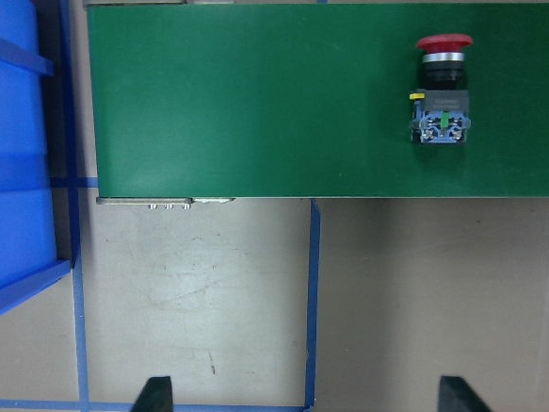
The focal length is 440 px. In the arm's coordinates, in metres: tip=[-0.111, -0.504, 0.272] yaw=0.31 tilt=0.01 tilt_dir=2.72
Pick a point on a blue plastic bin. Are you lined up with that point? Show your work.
Blue plastic bin: at (16, 264)
Going straight down, the gripper lands at: (291, 255)
Gap right in the picture ≈ -0.233 m
Gap up in the picture ≈ 0.009 m (measured parallel to the ground, though from here the point appears below the landing spot)
Picture right, in the arm's axes = (cos(yaw), sin(yaw)) = (cos(0.31), sin(0.31)) = (0.952, 0.305)
Picture up, in the arm's axes = (-sin(yaw), cos(yaw)) = (-0.305, 0.952)
Move = gap right × picture right + gap up × picture up = -0.233 × (0.952, 0.305) + 0.009 × (-0.305, 0.952) = (-0.225, -0.062) m
Target = tip + move = (-0.111, -0.504) + (-0.225, -0.062) = (-0.336, -0.566) m
Length of the move = √((-0.225)² + (-0.062)²) = 0.233 m
Lined up (within 0.02 m)? 0.233 ≥ 0.02, so no
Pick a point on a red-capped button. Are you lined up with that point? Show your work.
Red-capped button: at (439, 42)
Going straight down, the gripper lands at: (291, 255)
Gap right in the picture ≈ 0.111 m
Gap up in the picture ≈ 0.174 m
Picture right, in the arm's axes = (cos(yaw), sin(yaw)) = (cos(0.31), sin(0.31)) = (0.952, 0.305)
Picture up, in the arm's axes = (-sin(yaw), cos(yaw)) = (-0.305, 0.952)
Move = gap right × picture right + gap up × picture up = 0.111 × (0.952, 0.305) + 0.174 × (-0.305, 0.952) = (0.053, 0.200) m
Target = tip + move = (-0.111, -0.504) + (0.053, 0.200) = (-0.058, -0.304) m
Length of the move = √(0.053² + 0.200²) = 0.207 m
Lined up (within 0.02 m)? 0.207 ≥ 0.02, so no
